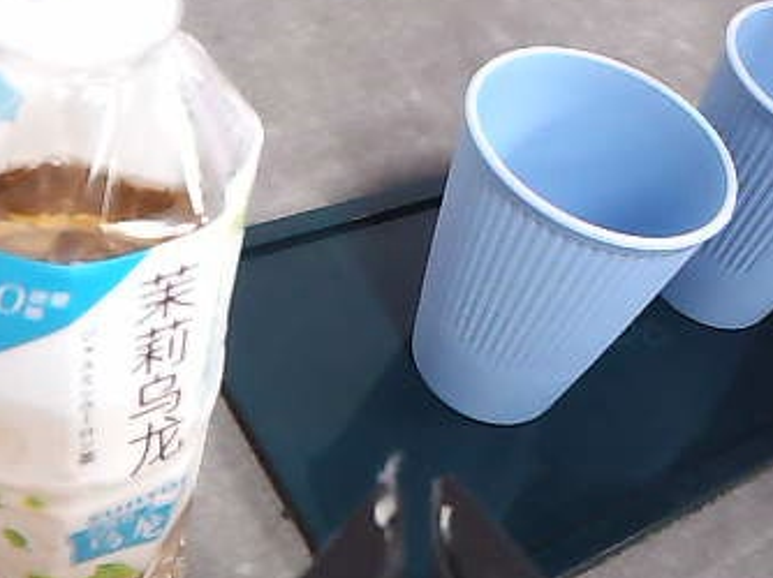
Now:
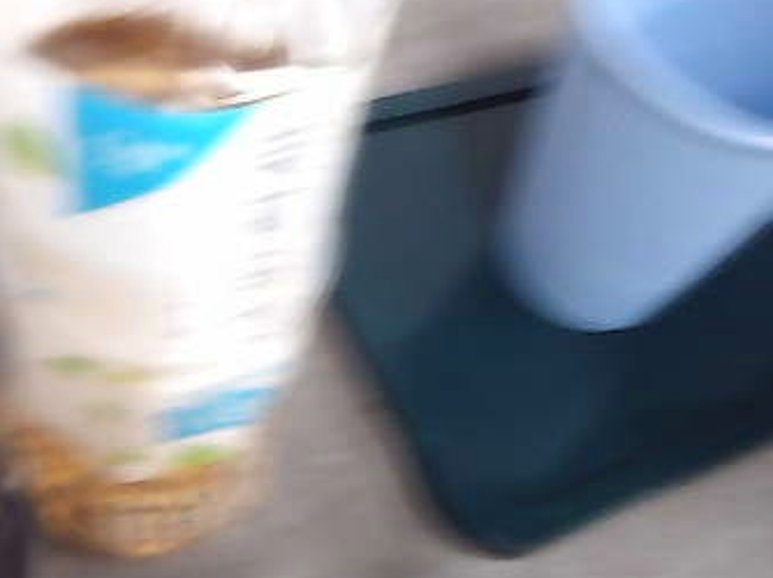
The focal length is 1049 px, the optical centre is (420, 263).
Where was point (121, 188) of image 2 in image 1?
[18, 334]
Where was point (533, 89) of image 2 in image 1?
[440, 197]
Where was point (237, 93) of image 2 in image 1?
[116, 245]
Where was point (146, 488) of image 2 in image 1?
out of view
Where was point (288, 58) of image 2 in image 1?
[158, 214]
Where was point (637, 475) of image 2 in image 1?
[552, 562]
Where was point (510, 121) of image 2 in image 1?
[425, 226]
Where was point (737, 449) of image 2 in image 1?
[646, 531]
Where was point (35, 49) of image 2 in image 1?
out of view
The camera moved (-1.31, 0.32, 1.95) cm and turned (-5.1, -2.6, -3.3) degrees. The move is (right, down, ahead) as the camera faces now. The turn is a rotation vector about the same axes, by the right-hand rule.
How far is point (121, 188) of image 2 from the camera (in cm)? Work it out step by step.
Match in image 1: (18, 334)
Lens distortion: small
Without the rotation = (18, 334) rotated by (5.1, 2.6, 3.3) degrees = (71, 219)
Parallax in x = 71 − 121 = -50 px
Pixels from centre = 71 − 420 = -349 px
Depth = (focal length × move right − pixels from centre × move ahead) ÷ parallax = (1049 × (-1.31) − (-349) × 1.95) ÷ (-50) = (-1374.19 − (-680.55)) ÷ (-50) = -693.64 ÷ (-50) = 13.9 cm
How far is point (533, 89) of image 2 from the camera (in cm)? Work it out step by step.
Match in image 1: (440, 197)
Lens distortion: small
Without the rotation = (440, 197) rotated by (5.1, 2.6, 3.3) degrees = (495, 105)
Parallax in x = 495 − 533 = -38 px
Pixels from centre = 495 − 420 = 75 px
Depth = (focal length × move right − pixels from centre × move ahead) ÷ parallax = (1049 × (-1.31) − 75 × 1.95) ÷ (-38) = (-1374.19 − 146.25) ÷ (-38) = -1520.44 ÷ (-38) = 40.0 cm
